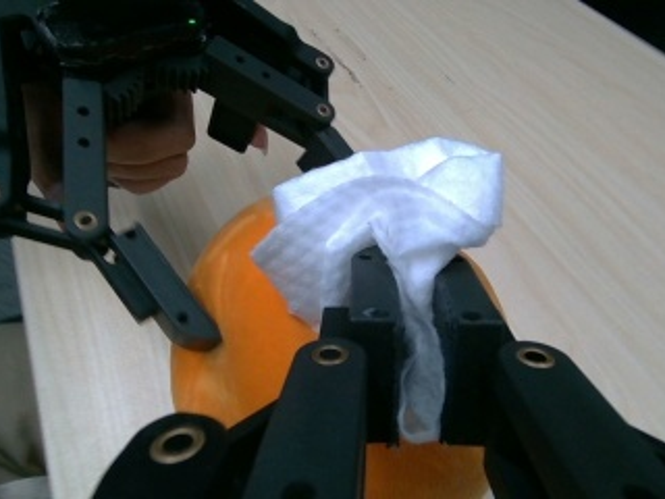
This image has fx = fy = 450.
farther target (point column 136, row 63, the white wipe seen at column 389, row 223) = Point column 136, row 63.
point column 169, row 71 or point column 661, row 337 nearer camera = Point column 169, row 71.
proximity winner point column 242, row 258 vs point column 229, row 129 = Point column 242, row 258.
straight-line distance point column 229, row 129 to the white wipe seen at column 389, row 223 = 11.9 centimeters.
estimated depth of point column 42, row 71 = 14.6 centimeters.
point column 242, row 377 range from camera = 10.5 centimeters.
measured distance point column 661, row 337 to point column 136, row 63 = 29.5 centimeters.
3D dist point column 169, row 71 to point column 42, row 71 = 3.7 centimeters.
